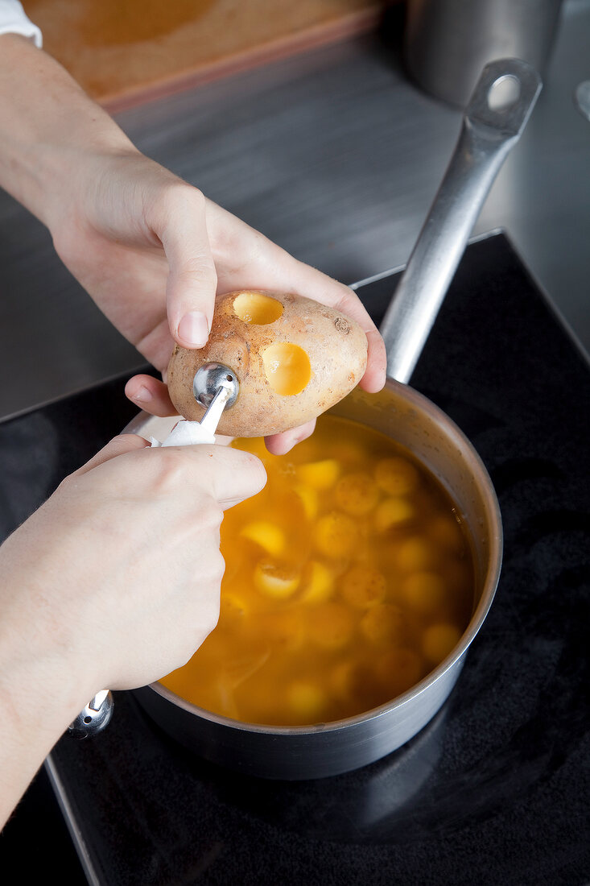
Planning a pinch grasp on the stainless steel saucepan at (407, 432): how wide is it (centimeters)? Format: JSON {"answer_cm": 18.1}
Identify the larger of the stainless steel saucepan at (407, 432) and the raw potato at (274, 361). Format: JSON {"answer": "stainless steel saucepan"}
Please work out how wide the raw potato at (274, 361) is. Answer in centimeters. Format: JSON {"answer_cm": 6.5}
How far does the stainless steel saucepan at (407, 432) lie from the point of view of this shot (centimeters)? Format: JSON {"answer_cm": 64.0}
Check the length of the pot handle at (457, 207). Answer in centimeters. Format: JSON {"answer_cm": 17.5}
